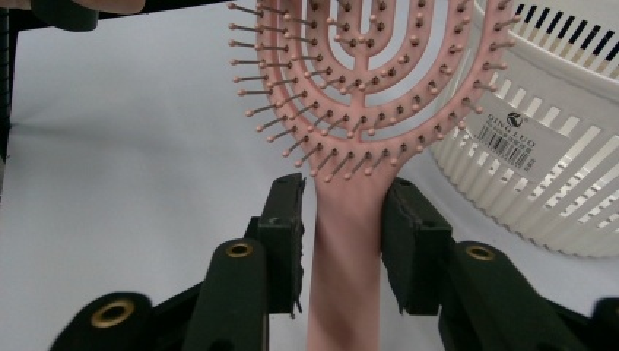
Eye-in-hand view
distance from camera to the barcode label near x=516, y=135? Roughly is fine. Approx. 6 inches
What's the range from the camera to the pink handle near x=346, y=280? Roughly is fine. Approx. 4 inches
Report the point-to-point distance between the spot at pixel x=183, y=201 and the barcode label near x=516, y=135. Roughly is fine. Approx. 8 inches
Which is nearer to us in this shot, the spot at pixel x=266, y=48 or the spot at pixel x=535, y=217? The spot at pixel x=266, y=48
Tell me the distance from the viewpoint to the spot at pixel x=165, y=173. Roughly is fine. Approx. 9 inches
